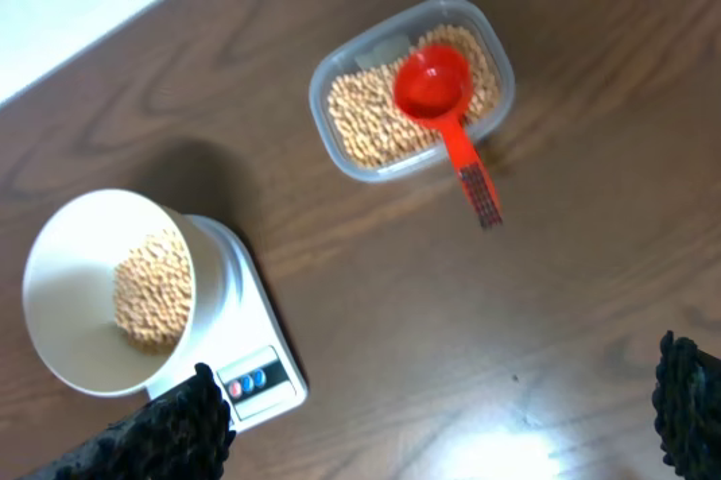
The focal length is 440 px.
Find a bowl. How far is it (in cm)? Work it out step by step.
Location: (101, 224)
Endpoints: (48, 366), (177, 214)
Apparent size = sqrt((177 - 48)**2 + (366 - 214)**2) = 199 px
Physical size ~ 16.8 cm
Depth = focal length * physical size / apparent size = 440 * 16.8 / 199 = 37.1 cm
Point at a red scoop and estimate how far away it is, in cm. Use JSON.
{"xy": [434, 78], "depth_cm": 36.4}
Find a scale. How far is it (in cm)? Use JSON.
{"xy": [239, 344], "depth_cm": 41.5}
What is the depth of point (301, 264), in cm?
43.1
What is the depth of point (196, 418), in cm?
8.8
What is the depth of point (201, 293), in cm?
34.9
